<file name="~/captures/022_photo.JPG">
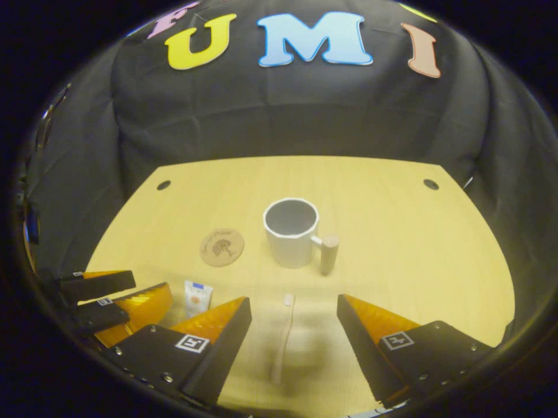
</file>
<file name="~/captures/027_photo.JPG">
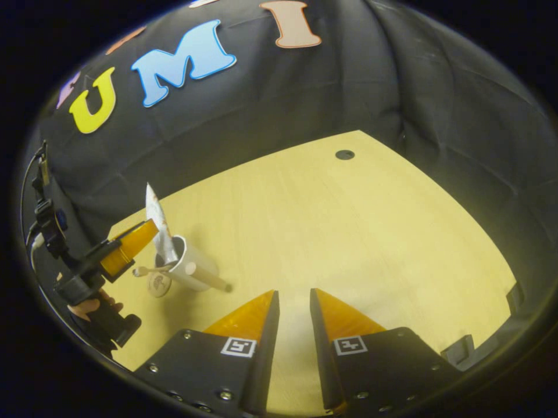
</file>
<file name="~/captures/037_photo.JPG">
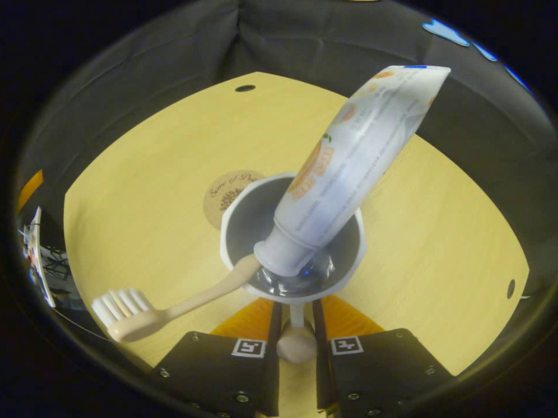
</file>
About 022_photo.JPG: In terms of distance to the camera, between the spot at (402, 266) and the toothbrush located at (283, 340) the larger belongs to the spot at (402, 266).
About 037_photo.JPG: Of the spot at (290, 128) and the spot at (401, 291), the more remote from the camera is the spot at (290, 128).
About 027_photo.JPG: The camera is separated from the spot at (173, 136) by 21.1 inches.
